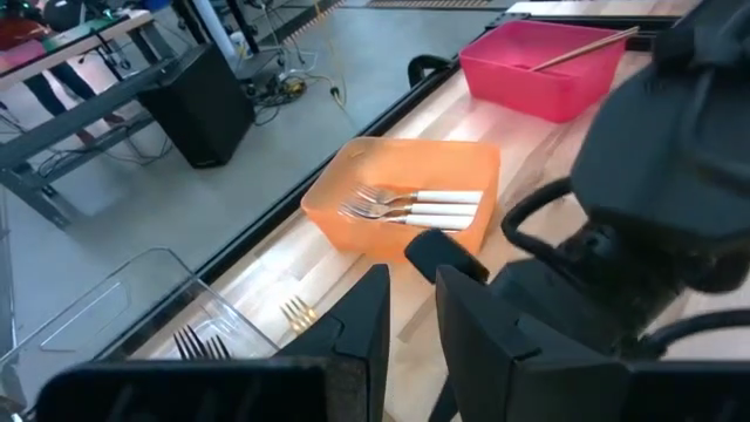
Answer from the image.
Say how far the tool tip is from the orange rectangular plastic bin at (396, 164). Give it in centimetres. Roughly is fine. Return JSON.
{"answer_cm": 36}
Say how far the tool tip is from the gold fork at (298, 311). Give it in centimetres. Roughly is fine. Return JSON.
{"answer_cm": 30}
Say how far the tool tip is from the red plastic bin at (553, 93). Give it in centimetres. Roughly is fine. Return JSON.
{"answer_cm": 44}
